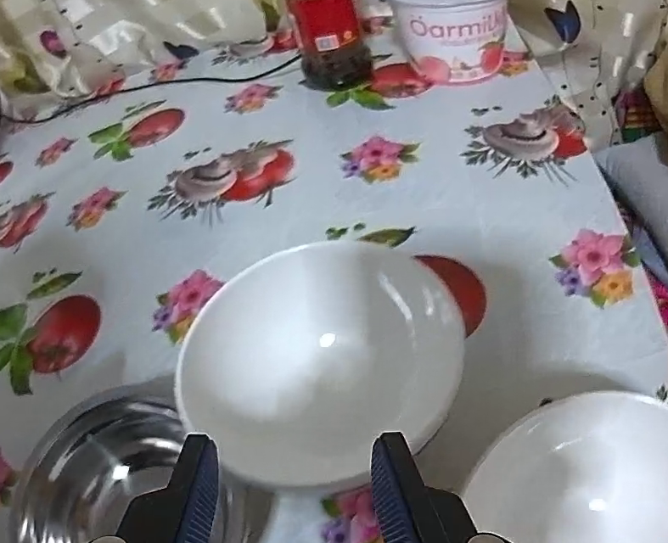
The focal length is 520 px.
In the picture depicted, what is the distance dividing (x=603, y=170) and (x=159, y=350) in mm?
535

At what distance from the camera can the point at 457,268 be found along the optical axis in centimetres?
29.3

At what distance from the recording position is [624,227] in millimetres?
275

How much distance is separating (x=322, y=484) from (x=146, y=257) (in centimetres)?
25.3

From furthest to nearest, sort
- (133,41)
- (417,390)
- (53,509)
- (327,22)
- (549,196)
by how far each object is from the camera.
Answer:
(133,41)
(327,22)
(549,196)
(53,509)
(417,390)

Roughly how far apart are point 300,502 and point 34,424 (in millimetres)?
185

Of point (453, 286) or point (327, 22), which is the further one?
point (327, 22)

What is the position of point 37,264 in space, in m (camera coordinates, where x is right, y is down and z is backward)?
(-0.248, -0.010, -0.390)

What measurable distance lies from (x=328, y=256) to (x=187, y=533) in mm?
155

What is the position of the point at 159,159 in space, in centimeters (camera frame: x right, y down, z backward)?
(-15.6, -10.4, -44.8)

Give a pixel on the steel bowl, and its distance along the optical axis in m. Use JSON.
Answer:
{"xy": [113, 484], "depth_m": 0.219}

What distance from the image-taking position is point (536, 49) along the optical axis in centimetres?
48.2

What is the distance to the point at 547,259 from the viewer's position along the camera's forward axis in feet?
0.931

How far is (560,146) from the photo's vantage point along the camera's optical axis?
13.43 inches

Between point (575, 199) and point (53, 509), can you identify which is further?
point (575, 199)

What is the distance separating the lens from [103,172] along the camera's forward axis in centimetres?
46.0

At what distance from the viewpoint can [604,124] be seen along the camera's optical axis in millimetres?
551

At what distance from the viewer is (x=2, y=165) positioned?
1.826 ft
